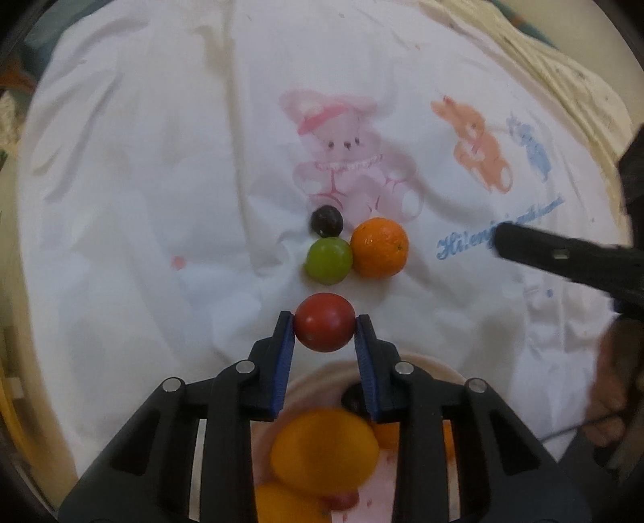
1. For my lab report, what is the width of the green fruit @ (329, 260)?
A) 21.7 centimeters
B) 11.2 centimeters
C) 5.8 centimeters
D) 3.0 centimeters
D) 3.0 centimeters
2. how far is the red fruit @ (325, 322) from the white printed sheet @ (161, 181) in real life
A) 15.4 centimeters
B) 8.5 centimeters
A) 15.4 centimeters
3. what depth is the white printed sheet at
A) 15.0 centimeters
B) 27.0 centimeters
A) 15.0 centimeters
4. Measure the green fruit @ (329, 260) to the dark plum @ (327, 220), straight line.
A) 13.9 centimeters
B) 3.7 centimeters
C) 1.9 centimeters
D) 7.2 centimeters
B) 3.7 centimeters
